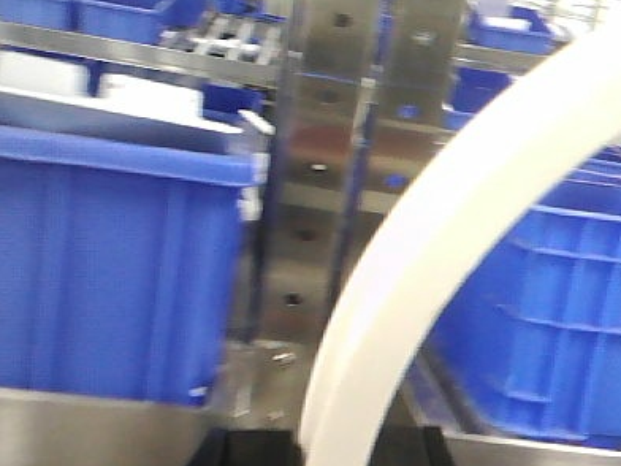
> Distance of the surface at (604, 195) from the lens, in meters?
0.891 meters.
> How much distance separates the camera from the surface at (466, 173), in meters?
0.088 meters.
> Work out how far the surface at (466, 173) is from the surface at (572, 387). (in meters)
0.475 meters.
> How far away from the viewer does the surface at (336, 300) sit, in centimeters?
53.3 centimeters.
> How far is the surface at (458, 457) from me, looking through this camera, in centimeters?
52.2 centimeters.
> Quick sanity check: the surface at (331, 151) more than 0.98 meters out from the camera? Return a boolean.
False
